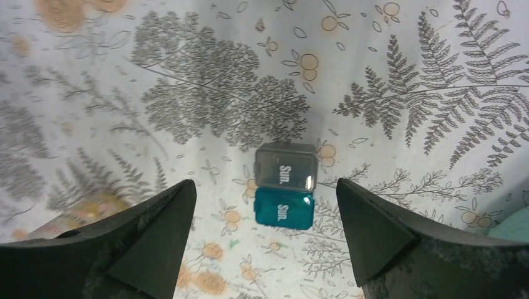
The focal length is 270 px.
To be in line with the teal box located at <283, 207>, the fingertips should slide 0.5 in to the right.
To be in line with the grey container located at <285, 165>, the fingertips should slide 0.5 in to the right.
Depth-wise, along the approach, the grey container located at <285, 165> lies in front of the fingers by 0.8 in.
